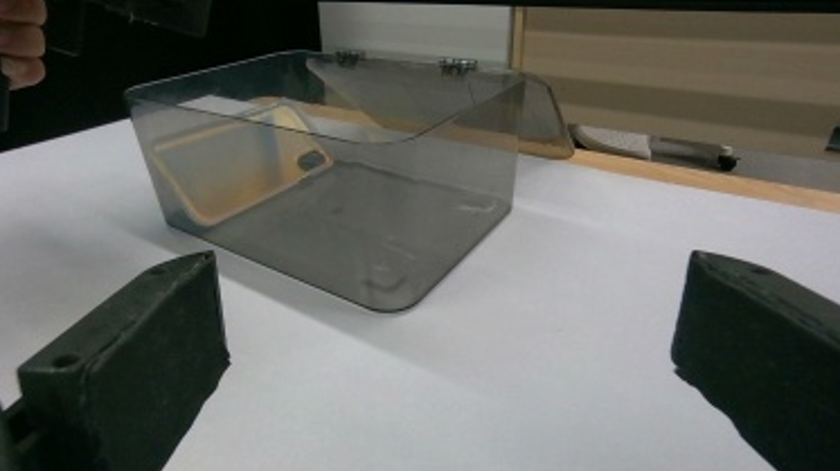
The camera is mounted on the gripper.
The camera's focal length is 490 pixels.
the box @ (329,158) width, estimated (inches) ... 10.0
